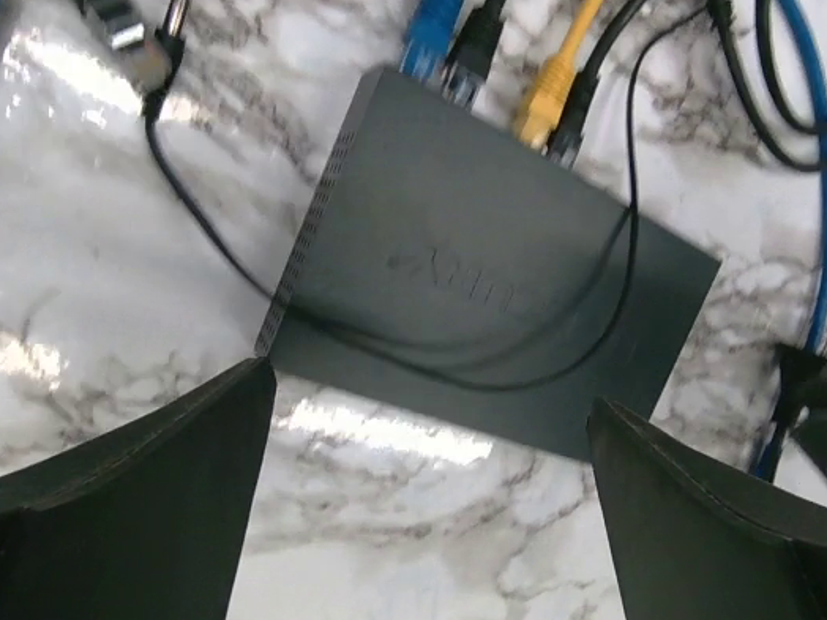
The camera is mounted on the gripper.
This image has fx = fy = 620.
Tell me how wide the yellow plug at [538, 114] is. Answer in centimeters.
1.3cm
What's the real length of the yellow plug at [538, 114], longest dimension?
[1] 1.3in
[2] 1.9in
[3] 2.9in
1
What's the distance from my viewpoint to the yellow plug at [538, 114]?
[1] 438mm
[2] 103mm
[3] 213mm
3
